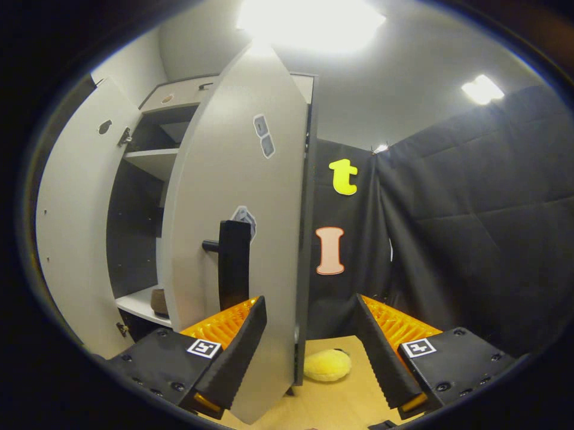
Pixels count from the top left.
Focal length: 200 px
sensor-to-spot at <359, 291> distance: 98.9 centimeters
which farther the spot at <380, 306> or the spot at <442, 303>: The spot at <442, 303>
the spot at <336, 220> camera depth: 105.9 centimeters
